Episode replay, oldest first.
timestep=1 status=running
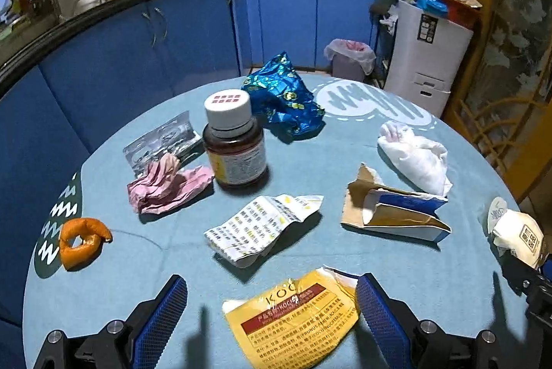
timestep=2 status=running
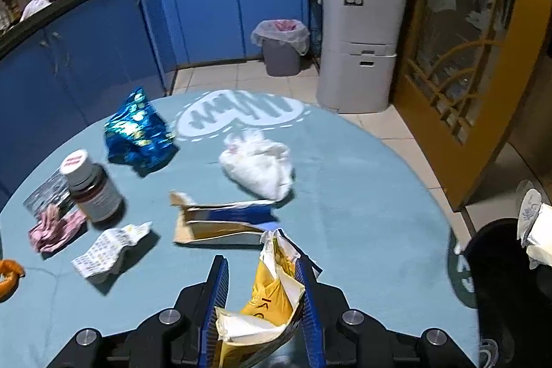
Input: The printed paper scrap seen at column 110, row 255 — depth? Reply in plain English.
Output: Around 8.1 in.
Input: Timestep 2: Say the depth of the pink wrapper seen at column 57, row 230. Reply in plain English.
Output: Maybe 8.8 in.
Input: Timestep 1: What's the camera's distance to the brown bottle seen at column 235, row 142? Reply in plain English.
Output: I'd estimate 5.9 in.
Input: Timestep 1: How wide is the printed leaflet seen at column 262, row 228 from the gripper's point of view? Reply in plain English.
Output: roughly 1.2 in
